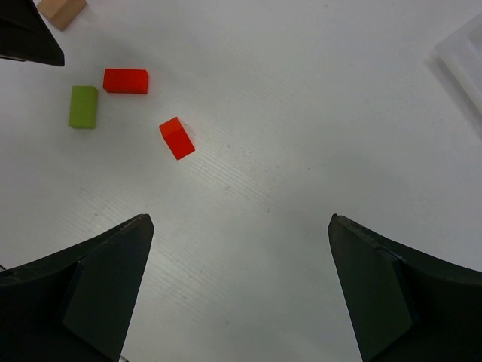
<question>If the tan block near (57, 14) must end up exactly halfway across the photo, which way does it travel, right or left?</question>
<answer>right</answer>
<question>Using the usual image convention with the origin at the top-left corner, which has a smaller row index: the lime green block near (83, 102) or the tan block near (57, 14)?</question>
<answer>the tan block</answer>
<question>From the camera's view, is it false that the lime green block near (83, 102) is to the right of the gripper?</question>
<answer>yes</answer>
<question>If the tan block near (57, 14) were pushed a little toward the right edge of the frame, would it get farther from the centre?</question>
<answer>no</answer>
